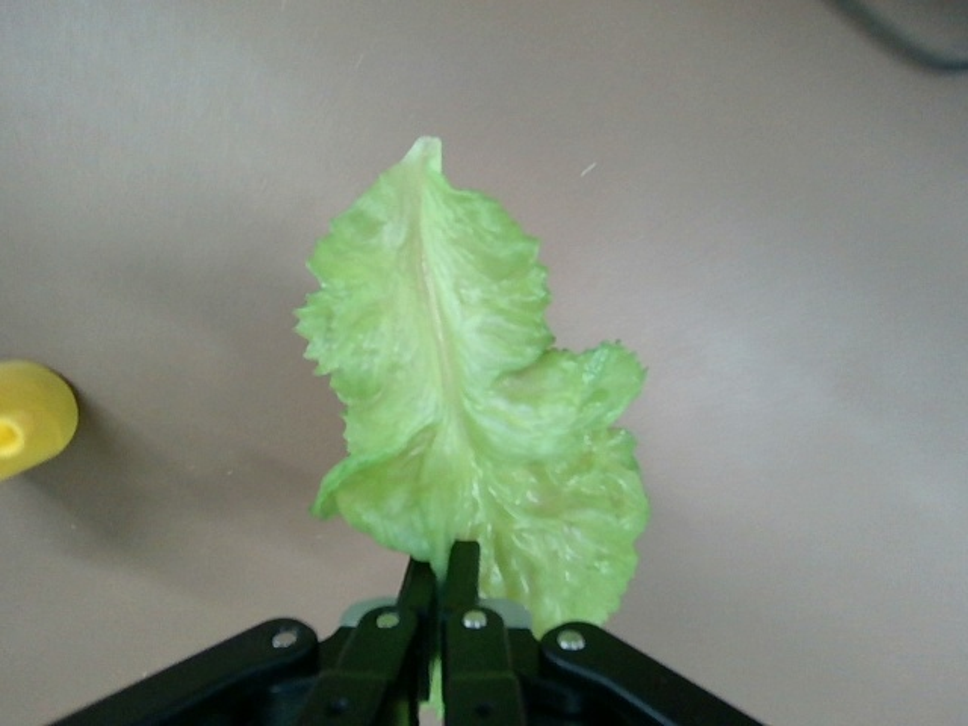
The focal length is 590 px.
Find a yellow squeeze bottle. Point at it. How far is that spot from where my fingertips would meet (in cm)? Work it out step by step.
Where the fingertips would meet: at (449, 578), depth ≈ 16.4 cm
Yellow squeeze bottle: at (38, 407), depth ≈ 23.9 cm
Ahead = object depth − fingertip depth = 23.9 − 16.4 = 7.5 cm
Right of the fingertips ≈ -17.5 cm
Down from the fingertips ≈ -4.2 cm
Distance = √(ahead² + right² + down²) = √(7.5² + (-17.5)² + (-4.2)²) = 19.5 cm
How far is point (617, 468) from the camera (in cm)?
15.0
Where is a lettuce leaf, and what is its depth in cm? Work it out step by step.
Pixel: (481, 437)
Edge pixels: (310, 258), (627, 585)
Size in the image = √((627 − 310)² + (585 − 258)²) = 455 px
Physical size ≈ 12.0 cm
Distance from the camera = focal length × physical size / size in the image = 590 × 12.0 / 455 = 15.6 cm
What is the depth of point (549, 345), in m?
0.14
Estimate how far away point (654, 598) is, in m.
0.33
